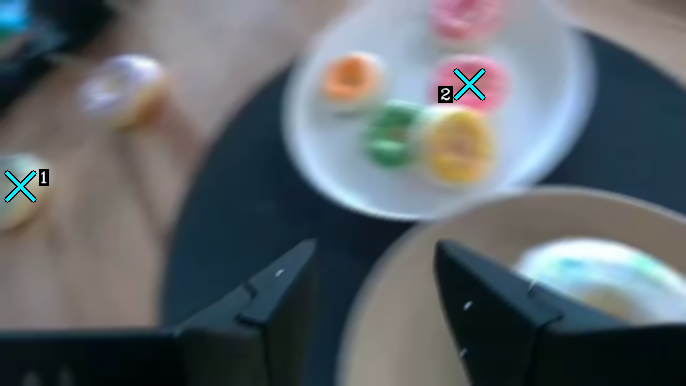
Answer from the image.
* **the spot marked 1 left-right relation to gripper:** Left
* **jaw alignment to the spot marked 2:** 0.069 m right, 0.044 m up
